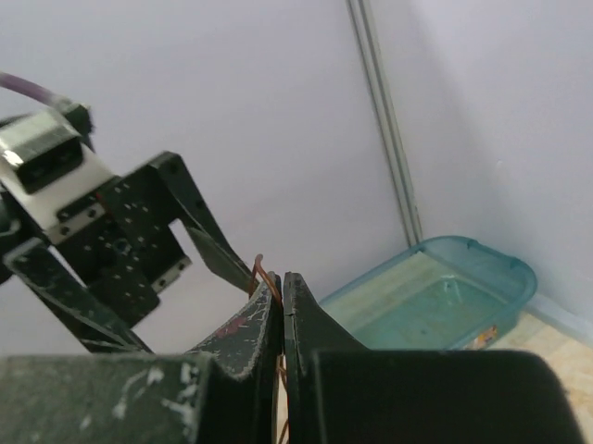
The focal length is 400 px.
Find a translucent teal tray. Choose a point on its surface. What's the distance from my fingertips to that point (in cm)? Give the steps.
Where the fingertips would meet: at (286, 280), depth: about 14.9 cm
Translucent teal tray: at (439, 300), depth: about 77.3 cm
Ahead = object depth - fingertip depth = 77.3 - 14.9 = 62.4 cm
Right of the fingertips: about 28.0 cm
Down from the fingertips: about 12.6 cm
Straight-line distance = sqrt(ahead^2 + right^2 + down^2) = sqrt(62.4^2 + 28.0^2 + 12.6^2) = 69.5 cm
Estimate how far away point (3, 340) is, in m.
0.694
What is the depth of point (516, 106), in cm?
56.0
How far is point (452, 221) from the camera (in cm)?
82.5
